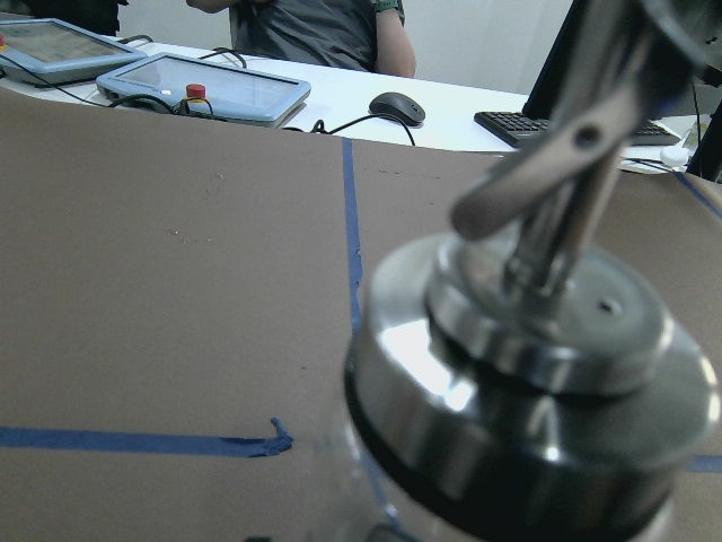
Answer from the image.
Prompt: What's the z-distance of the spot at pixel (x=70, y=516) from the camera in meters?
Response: 0.205 meters from the camera.

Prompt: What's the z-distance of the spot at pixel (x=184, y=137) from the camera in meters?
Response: 0.510 meters from the camera.

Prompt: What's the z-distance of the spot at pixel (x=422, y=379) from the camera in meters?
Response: 0.075 meters from the camera.

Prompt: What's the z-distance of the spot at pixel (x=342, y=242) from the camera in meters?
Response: 0.401 meters from the camera.

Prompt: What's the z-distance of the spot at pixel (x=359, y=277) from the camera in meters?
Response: 0.367 meters from the camera.

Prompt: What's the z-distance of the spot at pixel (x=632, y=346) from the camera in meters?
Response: 0.074 meters from the camera.

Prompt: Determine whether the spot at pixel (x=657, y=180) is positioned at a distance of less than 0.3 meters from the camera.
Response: no

